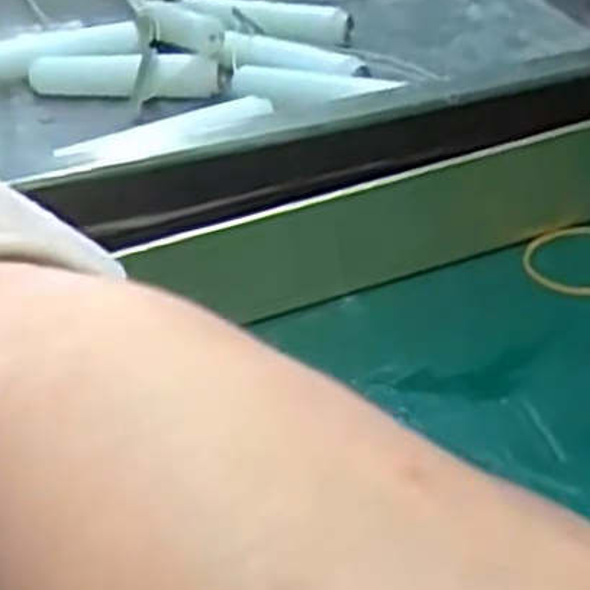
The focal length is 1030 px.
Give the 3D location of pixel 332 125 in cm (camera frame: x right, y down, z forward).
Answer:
(1.3, -5.7, 34.4)

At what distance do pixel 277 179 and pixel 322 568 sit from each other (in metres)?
0.263

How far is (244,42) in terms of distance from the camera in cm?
48.6

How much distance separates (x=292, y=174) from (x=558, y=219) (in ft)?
0.340

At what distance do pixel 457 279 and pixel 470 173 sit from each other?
3.8 cm

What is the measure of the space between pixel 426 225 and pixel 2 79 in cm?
23.9

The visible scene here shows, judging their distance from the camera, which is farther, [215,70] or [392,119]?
[215,70]

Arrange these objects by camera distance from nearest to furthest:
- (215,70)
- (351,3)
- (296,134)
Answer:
(296,134) → (215,70) → (351,3)

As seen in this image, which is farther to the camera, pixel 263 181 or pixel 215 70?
pixel 215 70

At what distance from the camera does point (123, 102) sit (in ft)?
1.573

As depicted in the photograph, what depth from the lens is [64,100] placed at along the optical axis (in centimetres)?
49.2

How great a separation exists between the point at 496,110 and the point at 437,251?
0.055m

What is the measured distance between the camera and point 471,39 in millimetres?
513

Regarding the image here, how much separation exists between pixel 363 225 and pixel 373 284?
0.026m

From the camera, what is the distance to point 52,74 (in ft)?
1.587

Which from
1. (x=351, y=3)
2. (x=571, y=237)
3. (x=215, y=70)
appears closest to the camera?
(x=571, y=237)

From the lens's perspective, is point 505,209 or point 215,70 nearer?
point 505,209

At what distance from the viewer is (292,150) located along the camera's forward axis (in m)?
0.348

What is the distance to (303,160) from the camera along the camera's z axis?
354mm

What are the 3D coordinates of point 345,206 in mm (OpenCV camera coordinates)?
(17, -30, 352)

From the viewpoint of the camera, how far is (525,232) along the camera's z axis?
0.375m

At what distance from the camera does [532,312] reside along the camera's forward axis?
34.2 cm

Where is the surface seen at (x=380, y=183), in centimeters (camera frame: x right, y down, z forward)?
(2.9, -3.8, 35.0)
